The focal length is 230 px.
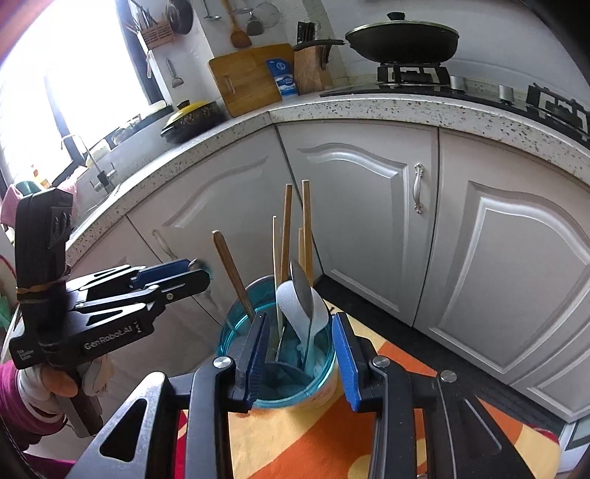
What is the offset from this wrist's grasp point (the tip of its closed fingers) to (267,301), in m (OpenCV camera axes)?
(-0.032, 0.007, 0.112)

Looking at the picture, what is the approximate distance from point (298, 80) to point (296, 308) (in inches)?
36.70

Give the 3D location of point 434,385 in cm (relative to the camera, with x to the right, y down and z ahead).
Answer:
(4.8, 4.4, 6.0)

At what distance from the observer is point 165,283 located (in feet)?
0.473

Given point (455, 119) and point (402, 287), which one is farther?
point (402, 287)

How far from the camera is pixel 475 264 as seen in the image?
0.363 metres

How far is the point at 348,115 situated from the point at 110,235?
58.0 centimetres

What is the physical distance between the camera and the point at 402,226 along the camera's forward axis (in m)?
0.479

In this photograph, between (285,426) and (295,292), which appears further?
(285,426)

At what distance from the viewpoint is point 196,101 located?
78.1cm

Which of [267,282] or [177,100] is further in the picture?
[177,100]

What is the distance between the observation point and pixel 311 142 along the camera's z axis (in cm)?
51.6

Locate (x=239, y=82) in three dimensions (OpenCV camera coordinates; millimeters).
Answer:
(-218, -682, 646)

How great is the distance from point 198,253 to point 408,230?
21.38 inches

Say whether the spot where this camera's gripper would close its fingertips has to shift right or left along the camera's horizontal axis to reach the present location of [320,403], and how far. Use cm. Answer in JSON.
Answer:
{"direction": "right", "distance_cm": 2.7}

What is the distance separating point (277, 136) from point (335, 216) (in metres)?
0.293

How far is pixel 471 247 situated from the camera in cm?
35.4

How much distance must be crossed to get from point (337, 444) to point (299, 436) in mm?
50

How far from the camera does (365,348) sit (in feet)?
0.285

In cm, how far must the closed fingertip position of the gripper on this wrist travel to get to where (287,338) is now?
12.4

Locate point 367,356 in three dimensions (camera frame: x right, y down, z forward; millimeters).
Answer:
(28, 37, 81)

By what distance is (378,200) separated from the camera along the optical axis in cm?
48.6

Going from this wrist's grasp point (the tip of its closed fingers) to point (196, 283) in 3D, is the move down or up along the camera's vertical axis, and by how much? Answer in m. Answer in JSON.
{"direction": "up", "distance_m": 0.020}

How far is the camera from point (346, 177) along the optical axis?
517mm

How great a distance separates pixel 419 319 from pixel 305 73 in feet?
3.284

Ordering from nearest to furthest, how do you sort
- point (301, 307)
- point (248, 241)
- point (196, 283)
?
point (196, 283), point (301, 307), point (248, 241)

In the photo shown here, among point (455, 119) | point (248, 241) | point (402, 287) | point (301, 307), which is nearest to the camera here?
point (301, 307)
